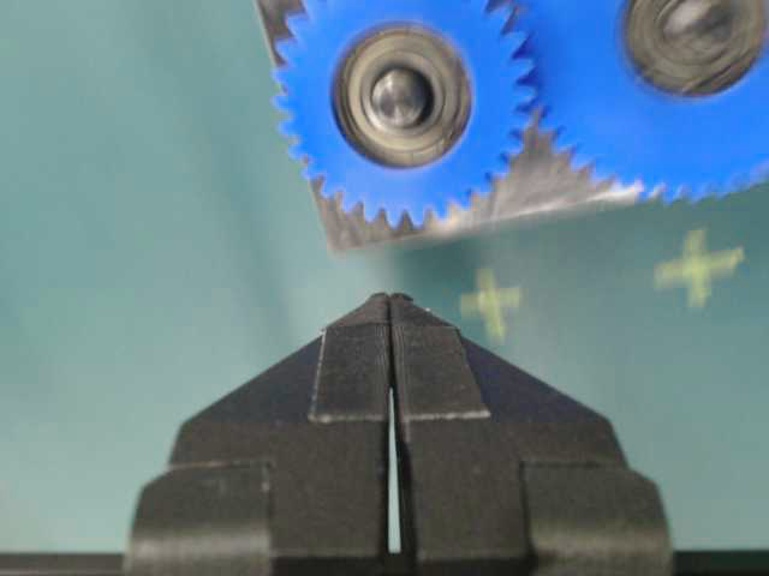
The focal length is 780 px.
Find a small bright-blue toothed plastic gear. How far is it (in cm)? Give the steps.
Pixel: (329, 27)
Endpoints: (287, 112), (528, 112)
Size in pixels = 528 - 287 = 241 px
Actual size ~ 6.2 cm
Depth = focal length * actual size / size in pixels = 780 * 6.2 / 241 = 20.1 cm
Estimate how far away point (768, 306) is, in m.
0.272
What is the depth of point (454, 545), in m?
0.079
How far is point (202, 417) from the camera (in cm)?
9.3
